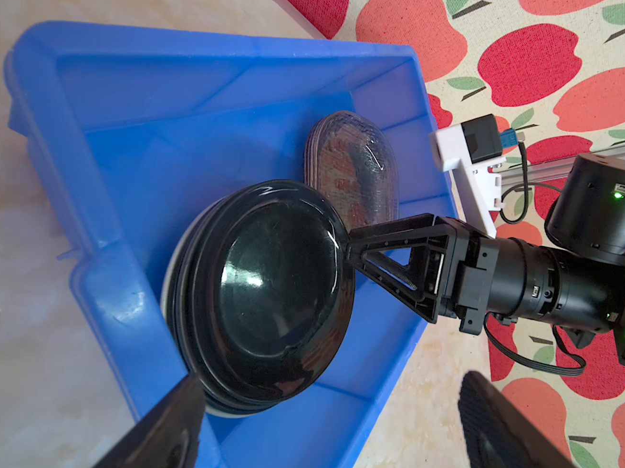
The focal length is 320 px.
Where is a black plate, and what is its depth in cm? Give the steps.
Pixel: (259, 296)
Endpoints: (220, 201), (309, 385)
Apparent size = sqrt((309 - 220)^2 + (385 - 201)^2) = 204 px
Real size: about 13.6 cm
Depth = focal length * real size / apparent size = 320 * 13.6 / 204 = 21.3 cm
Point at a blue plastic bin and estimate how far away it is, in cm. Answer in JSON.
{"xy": [122, 113], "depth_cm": 18.5}
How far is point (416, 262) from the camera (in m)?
0.249
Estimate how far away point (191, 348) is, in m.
0.185
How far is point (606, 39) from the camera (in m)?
0.453
